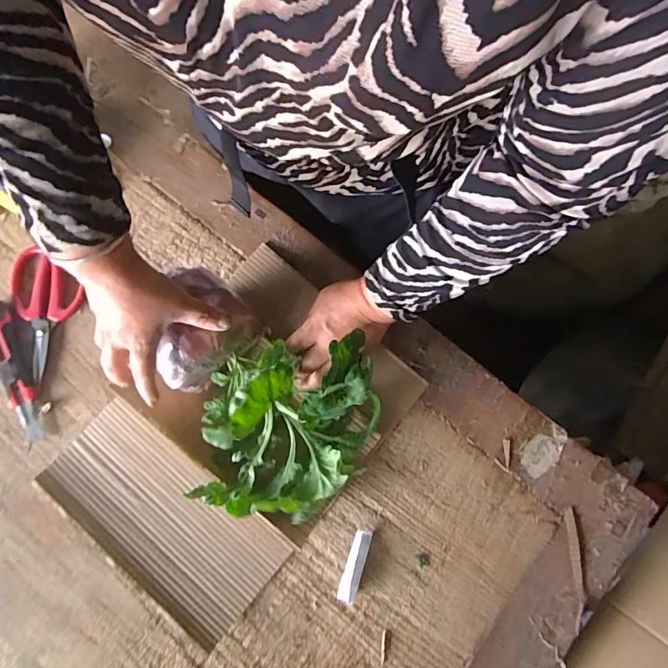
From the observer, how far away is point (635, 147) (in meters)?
0.24

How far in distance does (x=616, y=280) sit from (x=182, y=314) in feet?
3.25

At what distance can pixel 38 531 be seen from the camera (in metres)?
0.51

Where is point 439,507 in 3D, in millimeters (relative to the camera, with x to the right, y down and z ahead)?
(128, 211, 523)

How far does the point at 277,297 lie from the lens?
57.8 centimetres

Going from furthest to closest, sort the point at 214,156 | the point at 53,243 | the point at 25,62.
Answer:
the point at 214,156
the point at 53,243
the point at 25,62

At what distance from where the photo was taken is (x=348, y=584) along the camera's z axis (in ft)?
1.61

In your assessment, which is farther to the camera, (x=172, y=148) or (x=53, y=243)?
(x=172, y=148)

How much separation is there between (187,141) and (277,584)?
594mm

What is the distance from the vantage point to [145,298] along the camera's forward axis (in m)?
0.36

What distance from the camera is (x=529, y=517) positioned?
1.709ft

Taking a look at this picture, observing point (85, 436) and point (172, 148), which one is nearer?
point (85, 436)

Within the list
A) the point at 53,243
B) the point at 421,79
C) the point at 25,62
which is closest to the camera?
the point at 421,79

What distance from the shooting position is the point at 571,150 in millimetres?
250

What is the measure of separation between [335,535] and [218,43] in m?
0.49

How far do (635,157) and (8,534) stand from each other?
0.70 m

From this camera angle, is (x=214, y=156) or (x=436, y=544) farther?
(x=214, y=156)

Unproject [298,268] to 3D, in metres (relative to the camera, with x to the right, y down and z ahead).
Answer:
(-0.048, -0.090, 0.585)

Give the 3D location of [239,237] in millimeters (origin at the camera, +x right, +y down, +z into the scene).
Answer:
(-130, -132, 591)

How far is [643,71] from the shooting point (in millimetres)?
185

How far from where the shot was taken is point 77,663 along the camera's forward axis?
48.3 cm

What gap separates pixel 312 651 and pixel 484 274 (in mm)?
456

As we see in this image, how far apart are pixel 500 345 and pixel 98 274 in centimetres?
107.8
